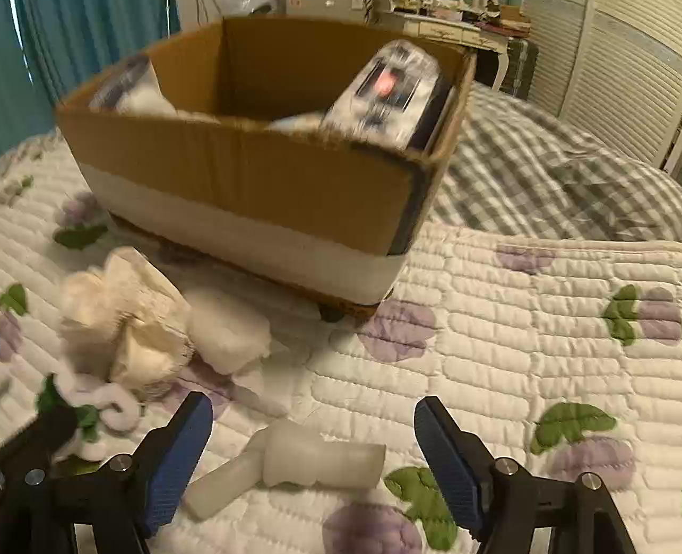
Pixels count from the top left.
depth difference (pixel 549,427 farther than pixel 224,136) (m)	0.030
depth difference (pixel 546,97 farther than pixel 552,447) (m)	1.581
pixel 501,317 camera range (m)	0.185
dist pixel 224,136 to pixel 546,97 (m)	2.514
farther item, pixel 482,376 vs pixel 541,104	pixel 541,104
pixel 552,447 to pixel 501,317 dist (m)	0.085
point-to-point distance pixel 482,376–pixel 549,427 (m)	0.050
